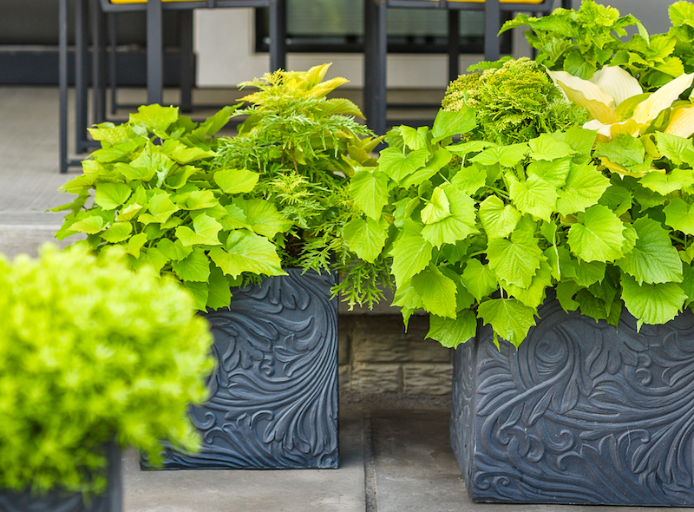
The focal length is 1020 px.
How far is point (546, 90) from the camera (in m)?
2.066
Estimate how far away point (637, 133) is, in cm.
194.8
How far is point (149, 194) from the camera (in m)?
2.010
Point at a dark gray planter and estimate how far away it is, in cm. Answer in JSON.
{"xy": [271, 379], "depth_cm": 208.9}
